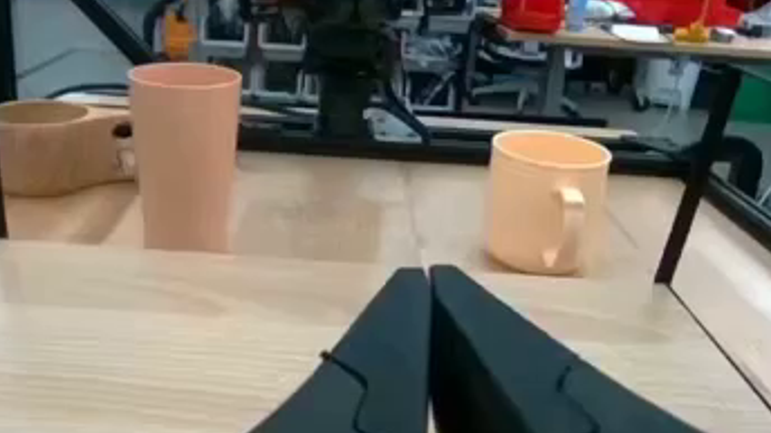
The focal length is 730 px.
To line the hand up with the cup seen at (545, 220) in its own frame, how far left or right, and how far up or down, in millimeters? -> right 122 mm, down 150 mm
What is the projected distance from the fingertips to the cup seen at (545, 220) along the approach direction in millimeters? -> 360 mm
